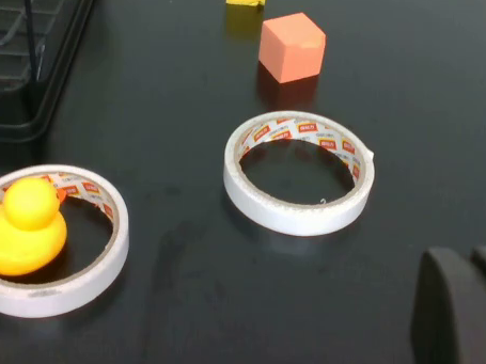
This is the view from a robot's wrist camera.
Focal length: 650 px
Side to side, the width of the orange block at 293,43 is about 5.3 cm.
From the viewpoint of this photo, the orange block at 293,43 is 47.2 cm away.
